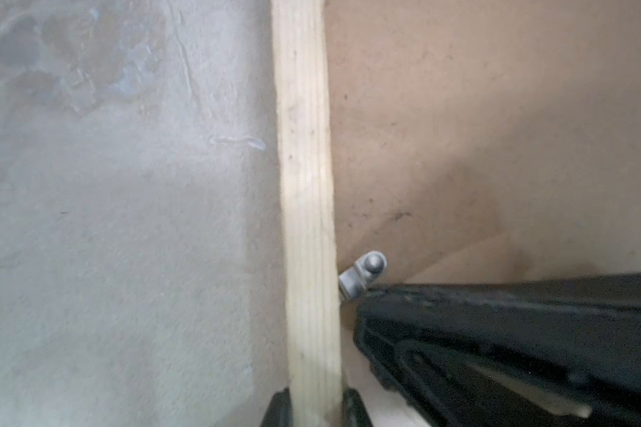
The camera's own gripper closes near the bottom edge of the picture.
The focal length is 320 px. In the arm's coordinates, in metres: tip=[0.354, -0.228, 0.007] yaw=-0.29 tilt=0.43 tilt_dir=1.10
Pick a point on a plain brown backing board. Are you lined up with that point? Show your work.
Plain brown backing board: pixel (567, 103)
Going straight down, the gripper lands at: (316, 412)
Error right in the image ≈ 0.073 m
Error up in the image ≈ 0.085 m
Image right, in the arm's axes = (cos(yaw), sin(yaw)) = (cos(-0.29), sin(-0.29)) = (0.958, -0.286)
Image up, in the arm's axes = (-sin(yaw), cos(yaw)) = (0.286, 0.958)
Move = error right * image right + error up * image up = 0.073 * (0.958, -0.286) + 0.085 * (0.286, 0.958) = (0.094, 0.061) m
New position = tip + move = (0.354, -0.228) + (0.094, 0.061) = (0.448, -0.167) m
Length of the move = sqrt(0.094^2 + 0.061^2) = 0.112 m
Lined up (within 0.02 m)? 0.112 >= 0.02, so no
